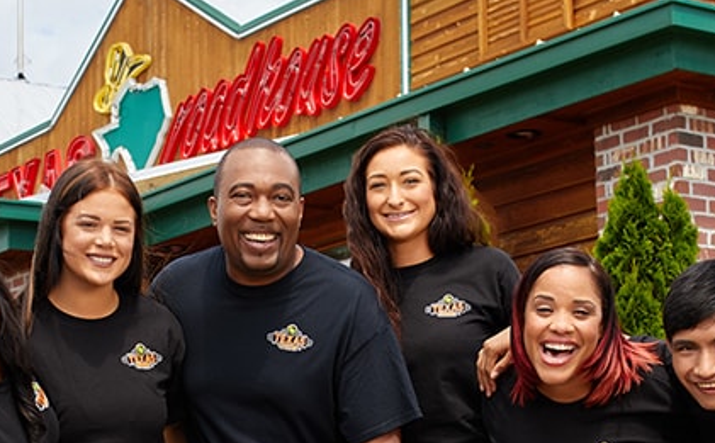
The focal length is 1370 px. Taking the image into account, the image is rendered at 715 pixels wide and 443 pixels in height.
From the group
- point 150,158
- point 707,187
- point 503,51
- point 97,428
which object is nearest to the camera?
point 97,428

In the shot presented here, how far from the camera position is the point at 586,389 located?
13.1 feet

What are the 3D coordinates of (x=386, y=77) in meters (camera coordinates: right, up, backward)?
(0.24, 1.19, -11.34)

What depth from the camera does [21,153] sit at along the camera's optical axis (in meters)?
16.0

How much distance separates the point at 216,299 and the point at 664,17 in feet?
13.5

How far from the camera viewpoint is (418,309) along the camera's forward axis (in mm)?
4313

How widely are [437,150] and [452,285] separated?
49 cm

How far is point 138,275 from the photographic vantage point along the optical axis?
424 cm

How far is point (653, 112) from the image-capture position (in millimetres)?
8202

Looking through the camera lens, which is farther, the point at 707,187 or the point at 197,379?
the point at 707,187

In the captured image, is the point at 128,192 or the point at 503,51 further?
the point at 503,51

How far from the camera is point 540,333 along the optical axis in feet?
12.9

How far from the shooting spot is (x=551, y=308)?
396 cm

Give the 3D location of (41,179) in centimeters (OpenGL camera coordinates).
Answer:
(-359, 49, -1544)

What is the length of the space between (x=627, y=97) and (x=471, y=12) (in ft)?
8.00

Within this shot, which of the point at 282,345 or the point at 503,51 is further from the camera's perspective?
the point at 503,51

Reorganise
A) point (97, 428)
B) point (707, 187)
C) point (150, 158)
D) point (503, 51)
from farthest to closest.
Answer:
point (150, 158) > point (503, 51) > point (707, 187) > point (97, 428)

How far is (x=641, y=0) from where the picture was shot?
351 inches

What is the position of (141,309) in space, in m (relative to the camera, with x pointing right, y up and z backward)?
(-0.67, -0.27, -4.20)

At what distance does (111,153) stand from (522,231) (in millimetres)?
6308

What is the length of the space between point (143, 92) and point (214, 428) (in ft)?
34.2

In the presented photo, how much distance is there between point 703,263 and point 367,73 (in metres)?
7.68

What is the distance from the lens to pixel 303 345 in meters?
4.09
